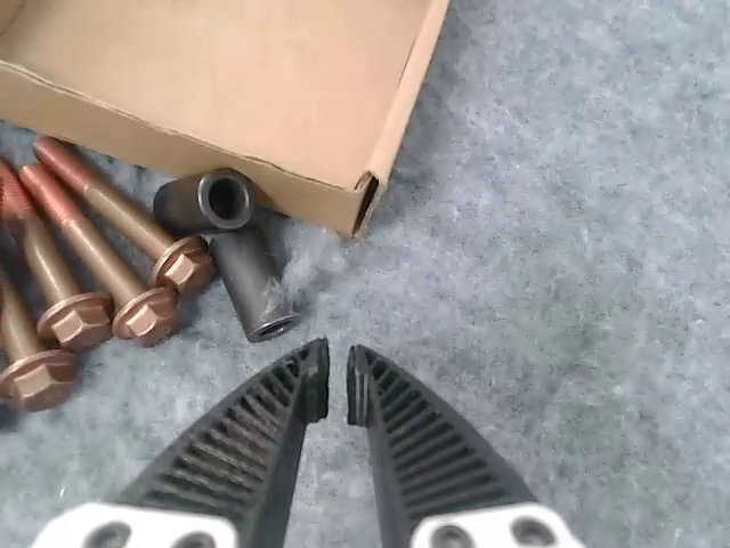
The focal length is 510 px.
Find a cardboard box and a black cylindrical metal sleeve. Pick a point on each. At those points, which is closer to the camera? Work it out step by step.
Cardboard box: pixel (290, 91), depth ≈ 19.5 cm
Black cylindrical metal sleeve: pixel (213, 200), depth ≈ 15.2 cm
Depths: 15.2 < 19.5
Closer: black cylindrical metal sleeve
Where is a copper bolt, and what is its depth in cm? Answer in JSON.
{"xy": [148, 319], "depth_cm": 14.8}
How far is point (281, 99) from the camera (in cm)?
19.4
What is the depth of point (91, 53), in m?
0.190
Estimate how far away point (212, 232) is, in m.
0.157
